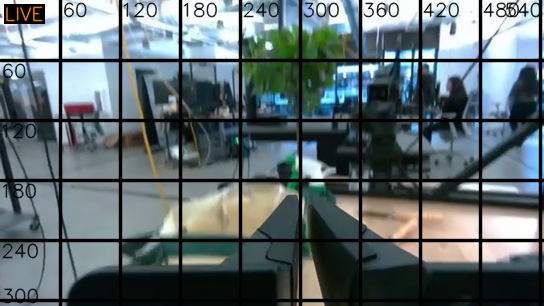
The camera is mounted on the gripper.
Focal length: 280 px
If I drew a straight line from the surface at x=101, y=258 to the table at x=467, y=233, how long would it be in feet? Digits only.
7.5
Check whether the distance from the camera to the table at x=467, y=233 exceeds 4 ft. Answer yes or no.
No.
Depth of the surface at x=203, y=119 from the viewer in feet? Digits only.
16.2
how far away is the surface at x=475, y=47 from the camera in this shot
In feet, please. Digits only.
16.2
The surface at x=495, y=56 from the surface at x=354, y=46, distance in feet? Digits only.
8.2
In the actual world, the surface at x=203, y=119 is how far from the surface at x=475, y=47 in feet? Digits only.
16.7
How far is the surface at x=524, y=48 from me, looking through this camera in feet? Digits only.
15.0
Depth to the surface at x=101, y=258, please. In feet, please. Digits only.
6.6
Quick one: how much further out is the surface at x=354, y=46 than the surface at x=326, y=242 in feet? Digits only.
16.2
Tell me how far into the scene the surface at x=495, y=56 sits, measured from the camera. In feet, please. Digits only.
15.9
